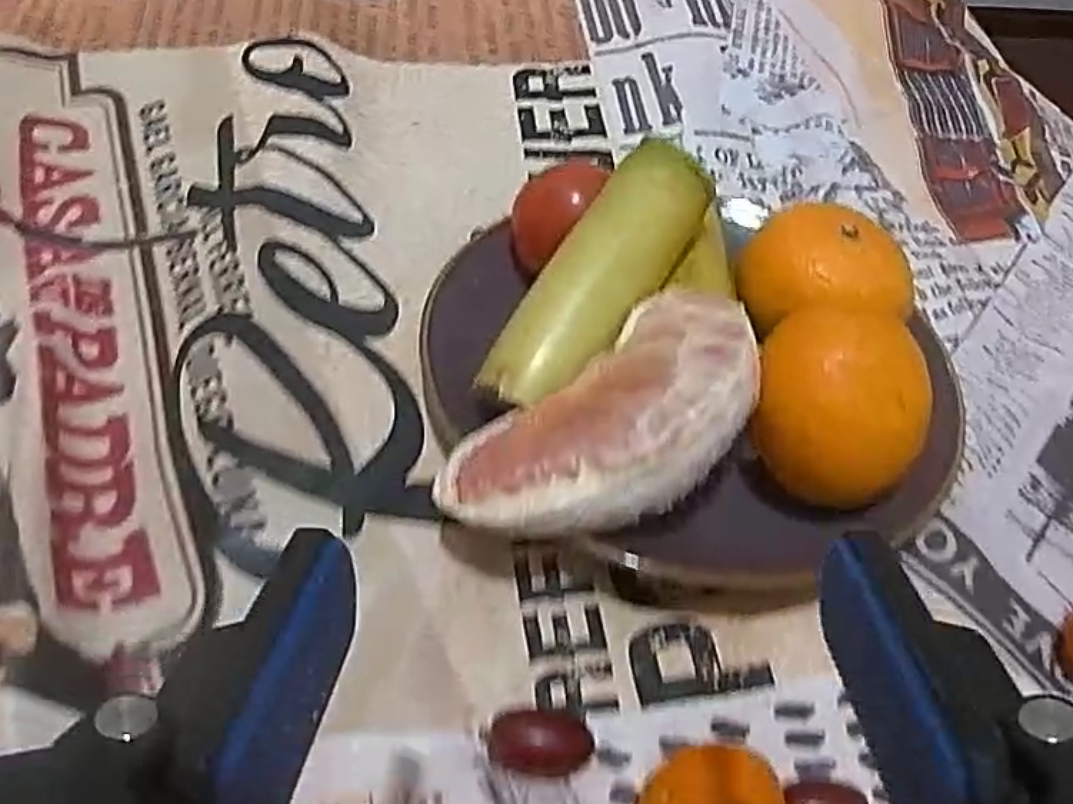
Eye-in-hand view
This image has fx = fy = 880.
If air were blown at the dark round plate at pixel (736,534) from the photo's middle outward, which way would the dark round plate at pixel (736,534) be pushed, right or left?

right

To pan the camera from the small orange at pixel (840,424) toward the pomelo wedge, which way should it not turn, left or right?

right

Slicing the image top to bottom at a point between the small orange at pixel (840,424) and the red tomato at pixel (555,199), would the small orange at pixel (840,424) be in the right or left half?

right

